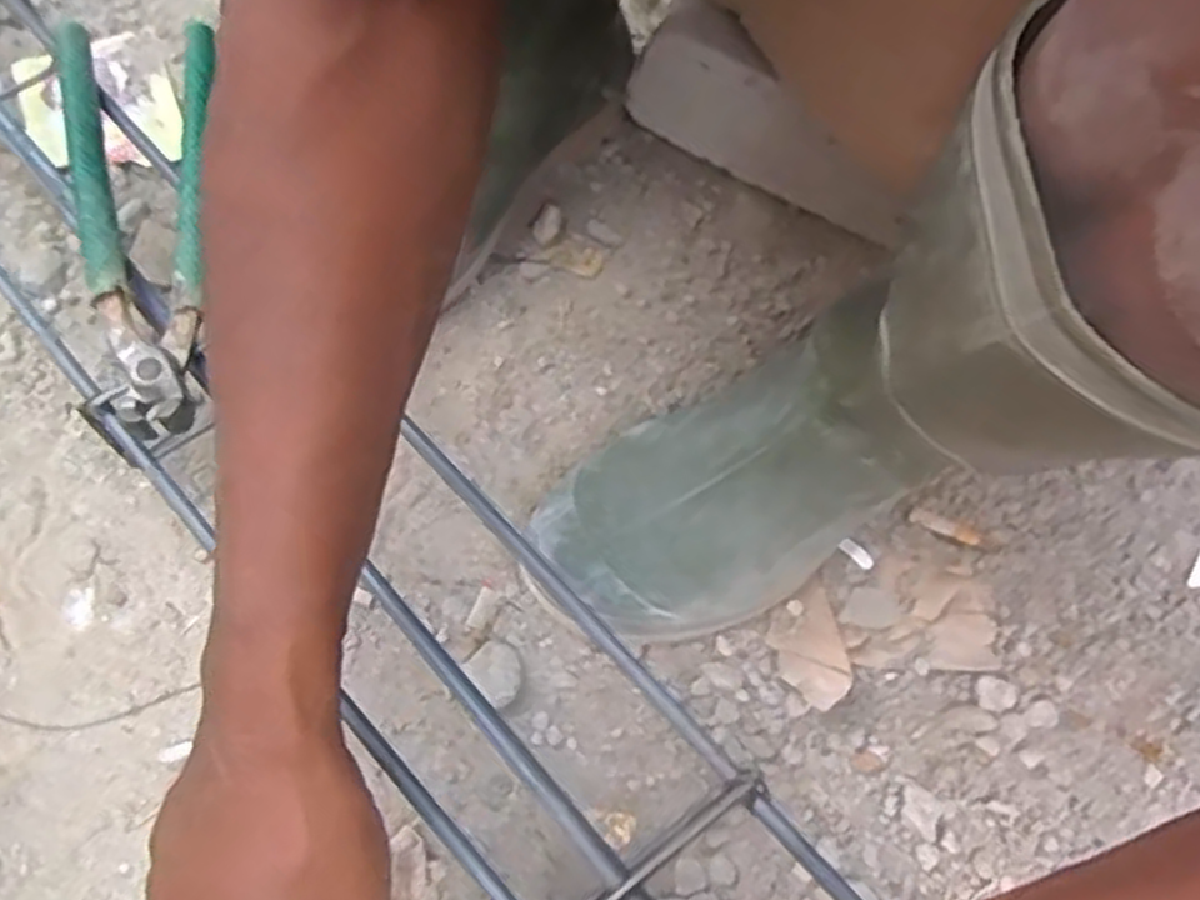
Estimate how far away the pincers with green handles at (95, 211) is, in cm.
46.3
